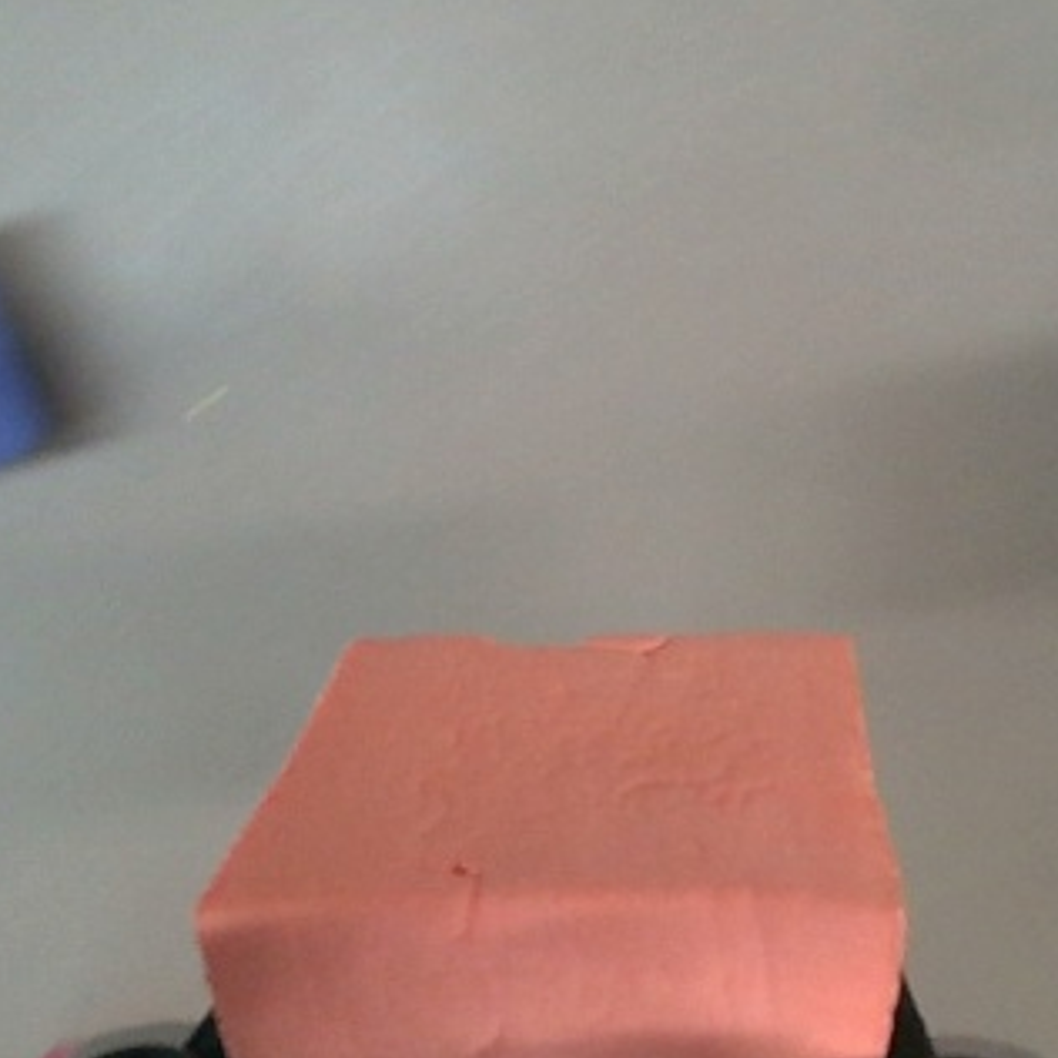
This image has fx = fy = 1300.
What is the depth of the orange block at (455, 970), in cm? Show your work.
Physical size ≈ 6.2 cm
Edges: (209, 970), (898, 970)
Size in the image = 898 - 209 = 689 px
Depth = focal length · physical size / size in the image = 1300 · 6.2 / 689 = 11.7 cm
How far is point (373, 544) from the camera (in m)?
0.345
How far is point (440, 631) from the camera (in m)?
0.351
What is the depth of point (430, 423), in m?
0.332
